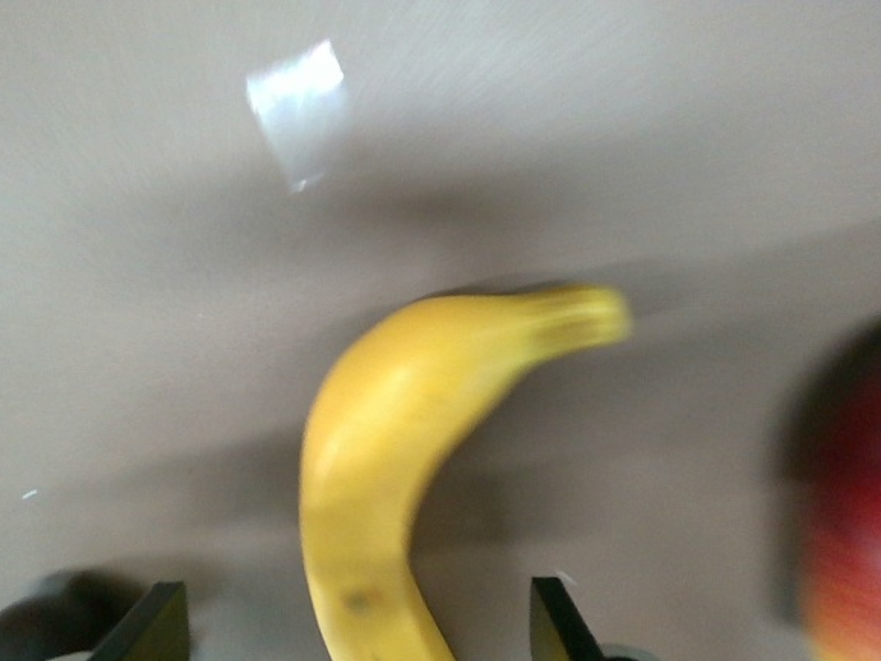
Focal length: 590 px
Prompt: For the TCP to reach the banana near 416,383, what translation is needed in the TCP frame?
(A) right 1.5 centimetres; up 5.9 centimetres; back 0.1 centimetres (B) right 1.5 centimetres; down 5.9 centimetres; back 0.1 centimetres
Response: (A) right 1.5 centimetres; up 5.9 centimetres; back 0.1 centimetres

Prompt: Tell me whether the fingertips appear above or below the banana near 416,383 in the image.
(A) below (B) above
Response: (A) below

